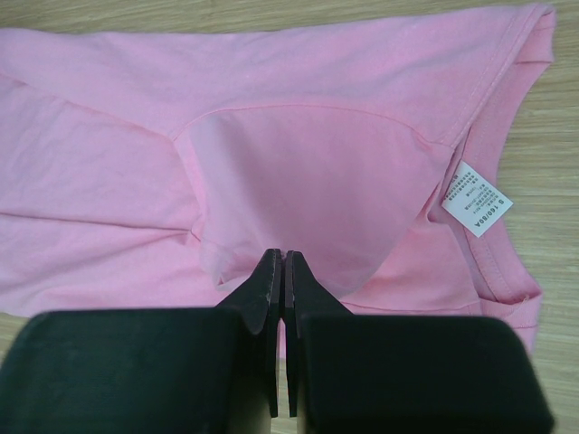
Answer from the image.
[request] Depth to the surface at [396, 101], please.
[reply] 234 millimetres
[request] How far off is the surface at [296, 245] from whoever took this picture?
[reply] 250 millimetres
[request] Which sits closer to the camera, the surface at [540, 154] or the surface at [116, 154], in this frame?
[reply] The surface at [540, 154]
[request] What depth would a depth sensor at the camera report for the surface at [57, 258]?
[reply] 339 millimetres
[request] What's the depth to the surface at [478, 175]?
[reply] 228 millimetres
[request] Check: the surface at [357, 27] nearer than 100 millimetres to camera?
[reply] No
